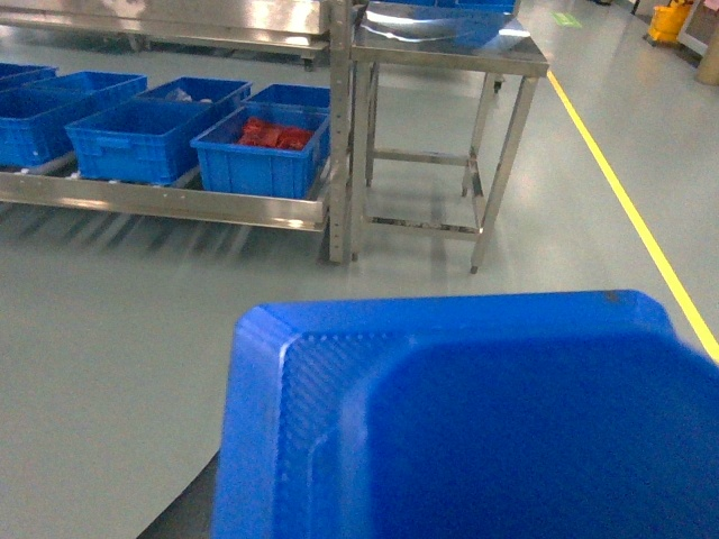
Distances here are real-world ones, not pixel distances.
(1) I want to know how far the spot at (701, 496) is from the spot at (511, 341).
Solution: 31 millimetres
(2) The spot at (200, 192) is how far from the camera?
Solution: 1419 millimetres
(3) Find out if the spot at (701, 496) is farther than 100 millimetres from the camera
Return a boolean.
Solution: false
(4) Estimate, in the real 3D scene, the distance from the spot at (226, 469) to the spot at (515, 349).
Solution: 49 millimetres
(5) Answer this for the image: the spot at (275, 144) closer to the camera than the spot at (424, 466)? Return a boolean.
Solution: false
